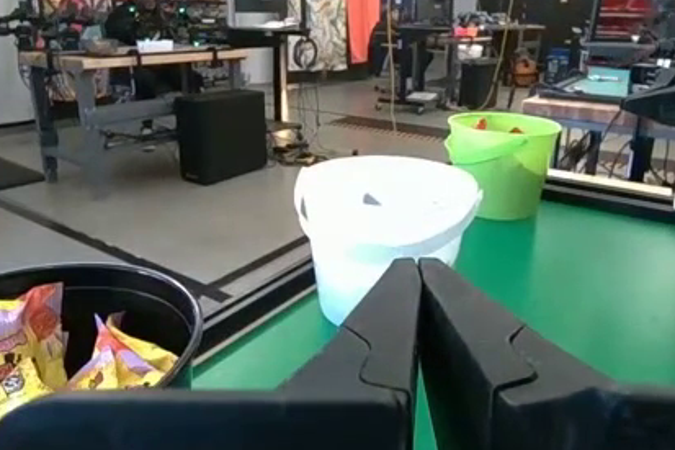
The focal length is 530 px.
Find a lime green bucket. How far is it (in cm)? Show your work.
Position in the image: (502, 156)
Opposite edges: (451, 160), (545, 171)
Apparent size = √((545 − 451)² + (171 − 160)²) = 95 px
Actual size ≈ 12.0 cm
Depth = focal length × actual size ÷ apparent size = 530 × 12.0 ÷ 95 = 66.9 cm
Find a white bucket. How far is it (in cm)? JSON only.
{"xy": [414, 193], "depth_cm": 50.3}
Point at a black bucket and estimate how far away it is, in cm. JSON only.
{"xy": [110, 288], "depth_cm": 28.0}
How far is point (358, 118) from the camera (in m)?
5.450
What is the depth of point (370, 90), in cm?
598.4
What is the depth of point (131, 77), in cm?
366.9
